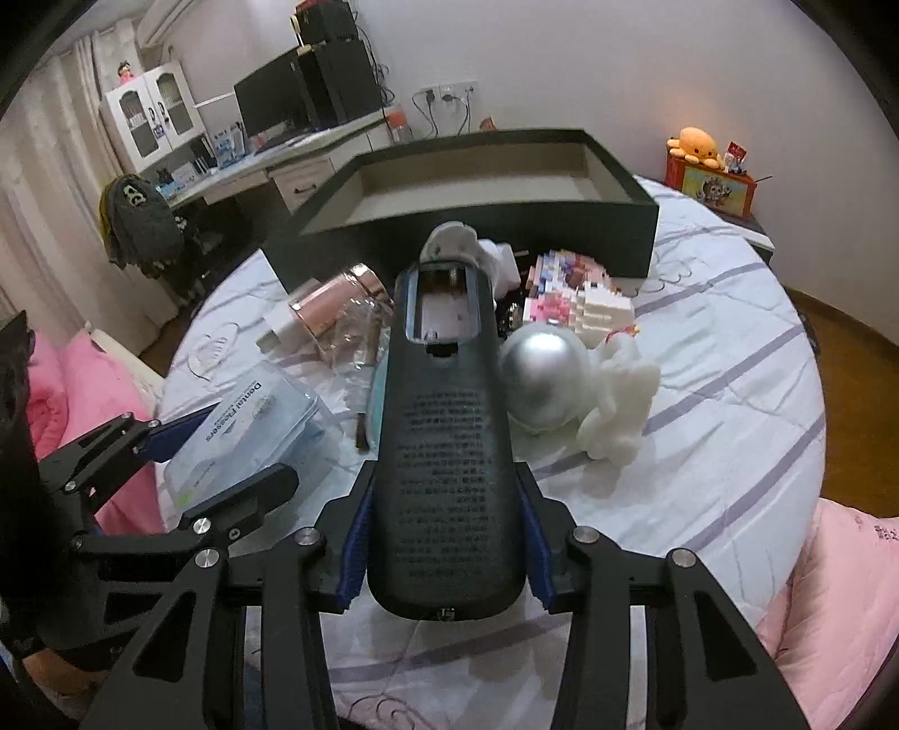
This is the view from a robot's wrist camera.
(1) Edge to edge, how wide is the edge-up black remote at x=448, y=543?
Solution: roughly 4.2 cm
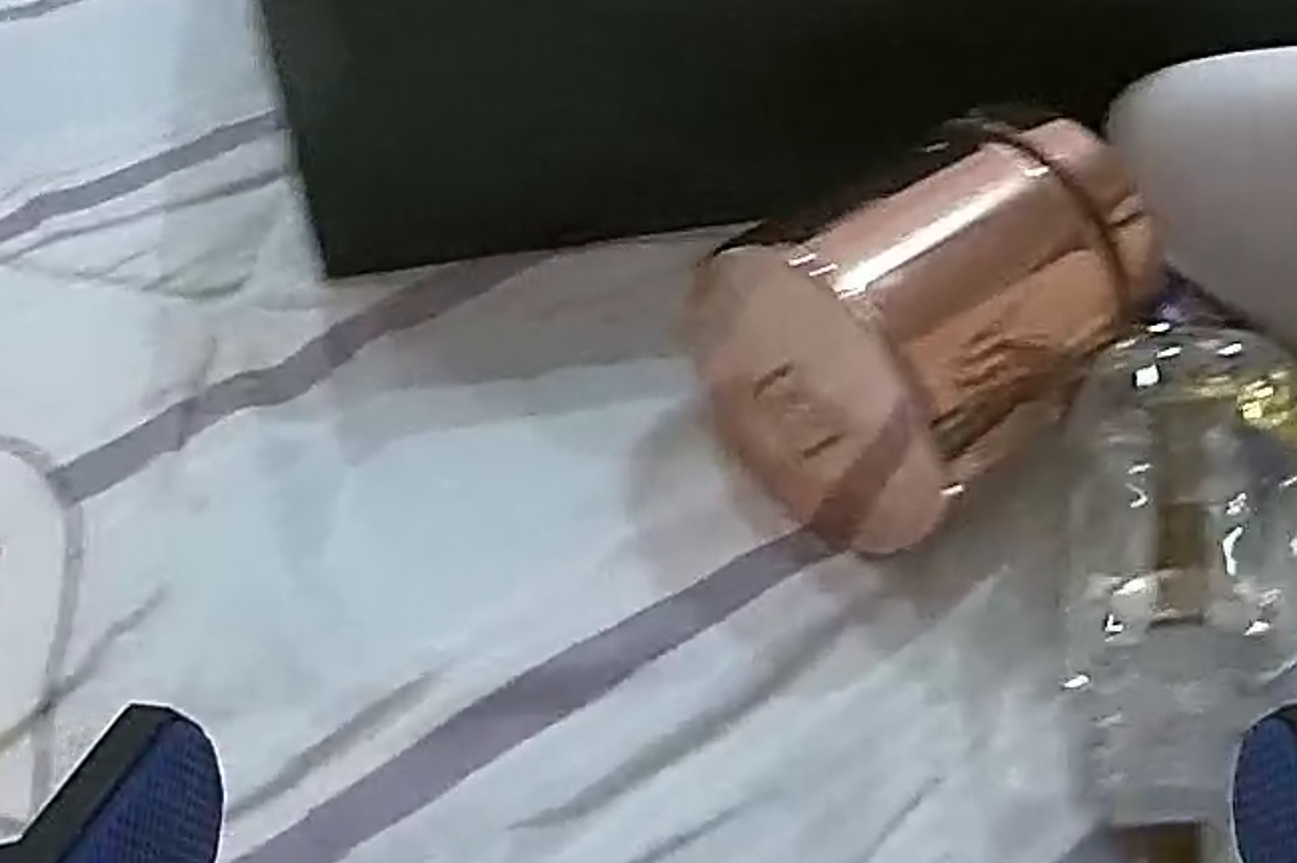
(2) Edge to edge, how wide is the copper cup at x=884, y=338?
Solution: roughly 3.8 cm
